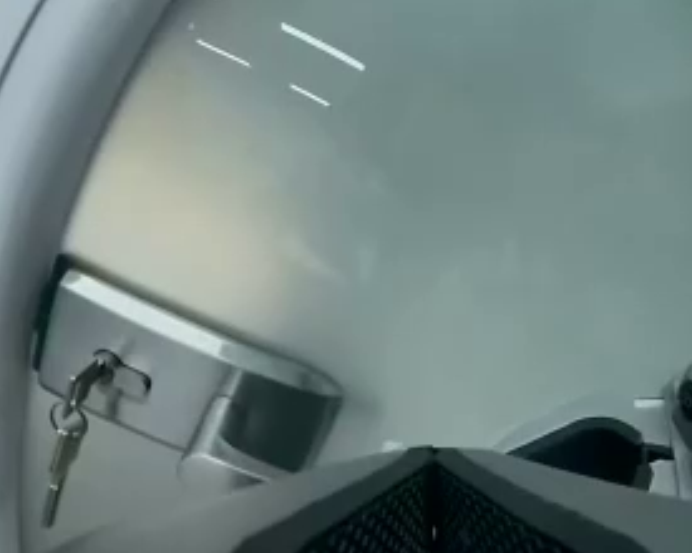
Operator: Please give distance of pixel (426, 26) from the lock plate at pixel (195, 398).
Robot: Around 255 millimeters
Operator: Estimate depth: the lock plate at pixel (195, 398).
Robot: Around 219 millimeters
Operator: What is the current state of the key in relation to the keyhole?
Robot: Inserted in the keyhole
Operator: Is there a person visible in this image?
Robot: No, there is no person visible in the image.
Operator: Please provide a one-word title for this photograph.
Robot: Lock
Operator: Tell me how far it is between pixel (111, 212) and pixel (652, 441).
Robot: Around 306 millimeters
